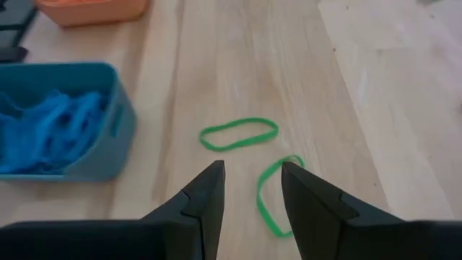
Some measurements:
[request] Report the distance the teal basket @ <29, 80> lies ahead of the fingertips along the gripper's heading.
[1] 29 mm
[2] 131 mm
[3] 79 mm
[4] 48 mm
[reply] 2
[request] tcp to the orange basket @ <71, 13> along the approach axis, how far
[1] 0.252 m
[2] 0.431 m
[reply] 1
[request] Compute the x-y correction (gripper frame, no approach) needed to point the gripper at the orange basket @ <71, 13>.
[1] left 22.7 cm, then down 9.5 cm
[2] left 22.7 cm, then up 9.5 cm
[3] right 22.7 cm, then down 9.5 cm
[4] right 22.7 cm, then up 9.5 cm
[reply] 2
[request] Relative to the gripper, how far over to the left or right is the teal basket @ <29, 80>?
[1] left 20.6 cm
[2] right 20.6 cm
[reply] 1
